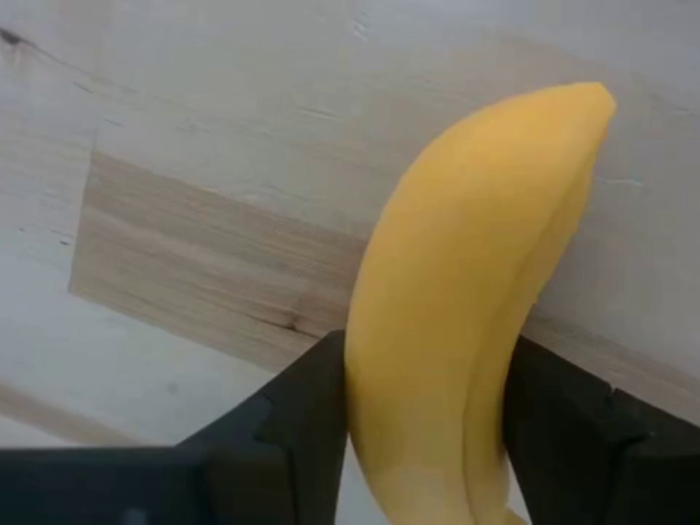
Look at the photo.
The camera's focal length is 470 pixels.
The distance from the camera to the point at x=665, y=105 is 8.9 cm.
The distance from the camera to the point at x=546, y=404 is 7.4 cm.
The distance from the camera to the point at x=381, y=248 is 8.3 cm.
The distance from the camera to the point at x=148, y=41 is 10.5 cm.
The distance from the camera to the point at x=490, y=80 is 9.4 cm.
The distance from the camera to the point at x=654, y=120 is 9.0 cm.
